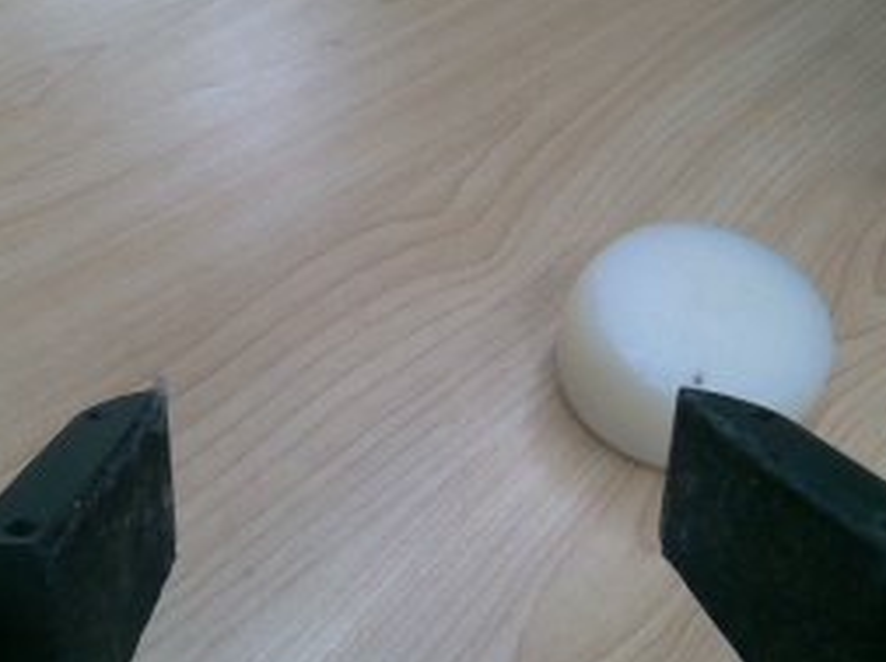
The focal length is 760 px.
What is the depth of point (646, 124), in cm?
27.7
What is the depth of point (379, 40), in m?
0.305
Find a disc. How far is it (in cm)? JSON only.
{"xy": [695, 334], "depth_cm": 18.2}
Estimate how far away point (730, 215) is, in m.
0.253
